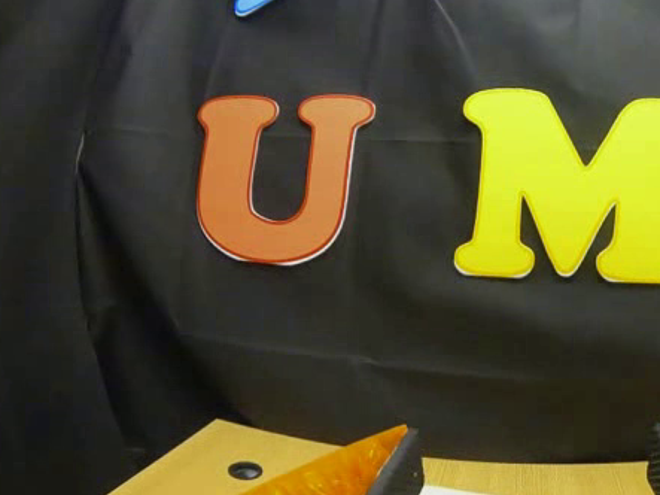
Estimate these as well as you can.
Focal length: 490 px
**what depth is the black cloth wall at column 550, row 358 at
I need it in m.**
Roughly 0.568 m.

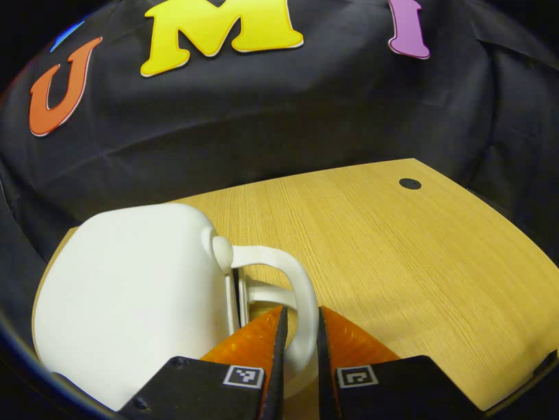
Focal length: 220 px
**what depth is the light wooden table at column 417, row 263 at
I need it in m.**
Roughly 0.248 m.

